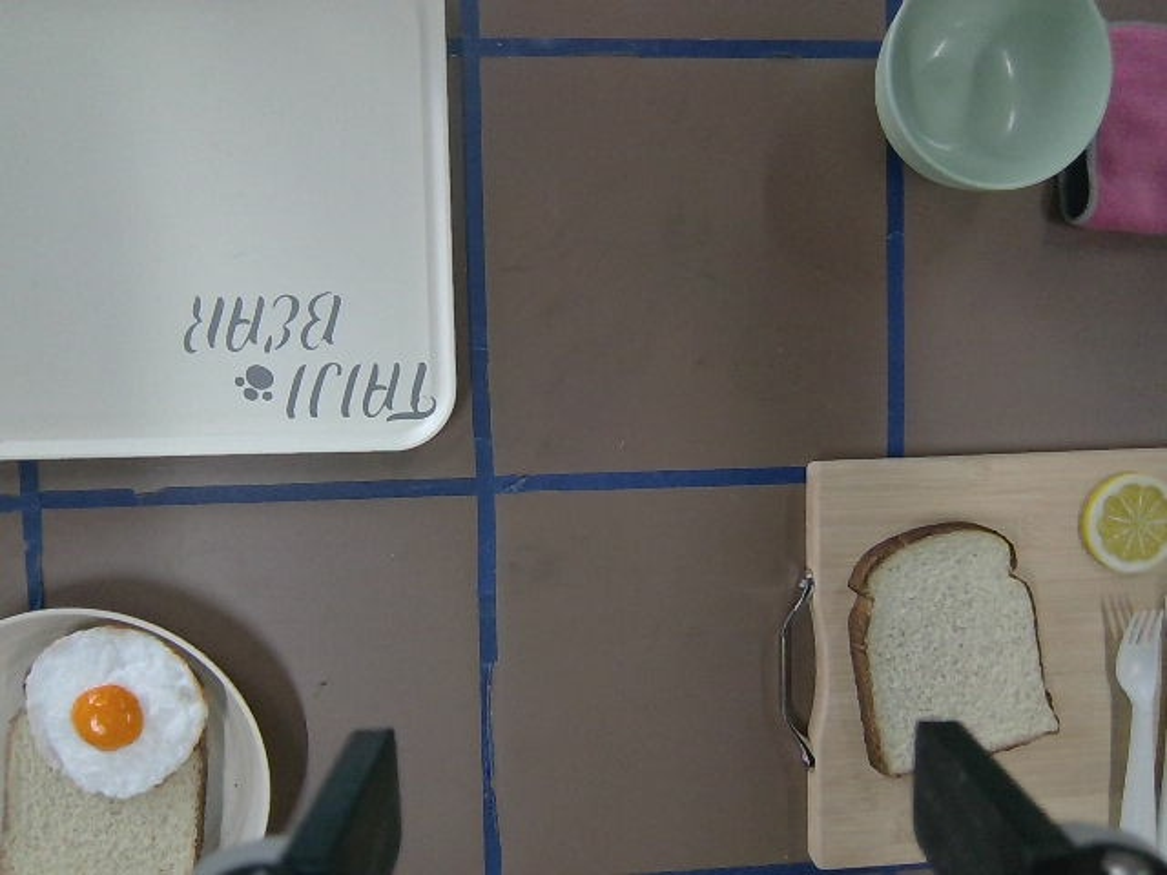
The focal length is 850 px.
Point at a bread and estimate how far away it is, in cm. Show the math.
Position in the image: (952, 649)
Endpoints: (851, 662), (1036, 626)
Size in pixels = sqrt((1036 - 851)^2 + (662 - 626)^2) = 188 px
Real size: about 11.0 cm
Distance = focal length * real size / size in pixels = 850 * 11.0 / 188 = 49.7 cm
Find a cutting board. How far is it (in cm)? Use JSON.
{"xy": [1076, 775], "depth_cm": 50.0}
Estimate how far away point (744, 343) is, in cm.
48.0
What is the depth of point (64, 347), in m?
0.45
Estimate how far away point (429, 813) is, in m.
0.49
